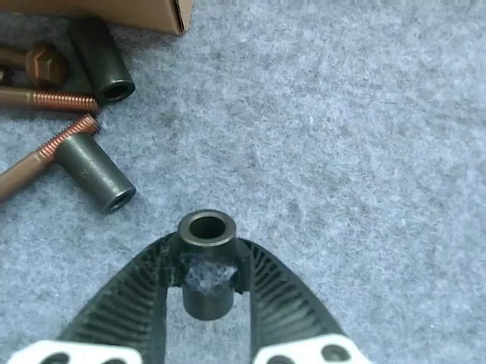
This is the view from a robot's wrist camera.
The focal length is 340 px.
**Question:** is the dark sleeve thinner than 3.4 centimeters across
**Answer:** yes

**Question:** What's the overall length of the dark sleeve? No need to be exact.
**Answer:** It measures roughly 4 centimeters.

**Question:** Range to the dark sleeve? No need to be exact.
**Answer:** About 11 centimeters from the camera.

